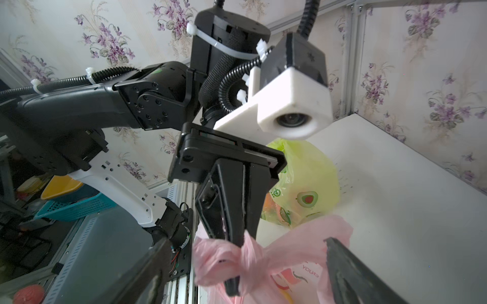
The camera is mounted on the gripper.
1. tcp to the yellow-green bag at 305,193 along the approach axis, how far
24 centimeters more.
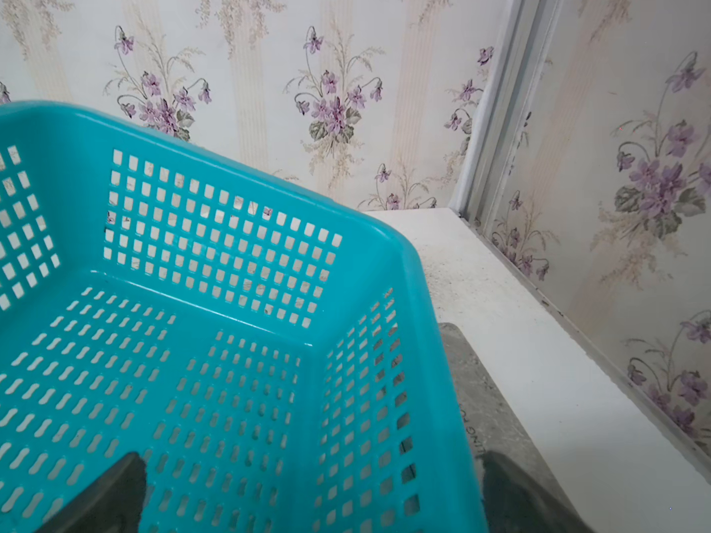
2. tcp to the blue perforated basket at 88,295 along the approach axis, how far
16 centimeters more.
